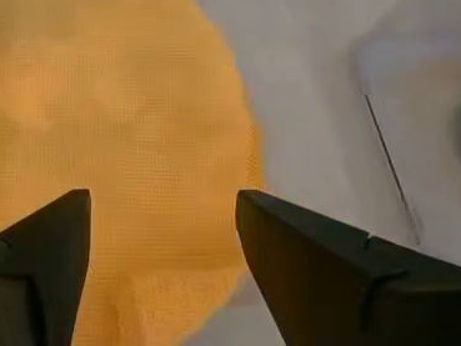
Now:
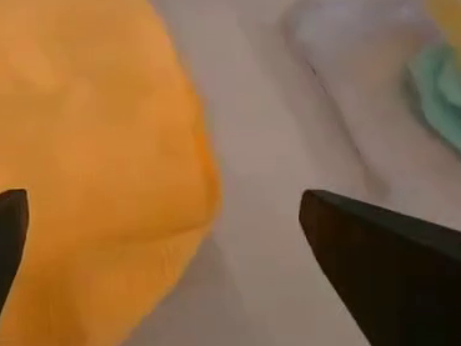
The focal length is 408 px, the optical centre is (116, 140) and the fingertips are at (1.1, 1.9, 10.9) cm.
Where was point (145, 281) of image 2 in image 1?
[193, 304]
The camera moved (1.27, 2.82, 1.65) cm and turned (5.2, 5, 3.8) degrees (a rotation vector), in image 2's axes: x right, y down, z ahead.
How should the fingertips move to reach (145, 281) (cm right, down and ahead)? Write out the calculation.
Match in image 1: (193, 304)
Lens distortion: small
Without the rotation = (193, 304) rotated by (-5.2, -5, -3.8) degrees = (171, 342)
Parallax in y = 342 - 281 = 61 px
Pixels from centre = 342 - 140 = 202 px
Depth = (focal length * move down - pixels from centre * move ahead) / parallax = (408 * 2.82 - 202 * 1.65) / 61 = (1150.56 - 333.3) / 61 = 817.26 / 61 = 13.4 cm
Right of the camera = (x - centre x) * depth / focal length = (145 - 116) * 13.4 / 408 = 1.0 cm
Down from the camera = (y - centre y) * depth / focal length = (281 - 140) * 13.4 / 408 = 4.6 cm
Offset = (right, down, depth) - fingertips = (1.0, 4.6, 13.4) - (1.1, 1.9, 10.9) = (-0.1, 2.7, 2.5) cm
Between the fingers? no
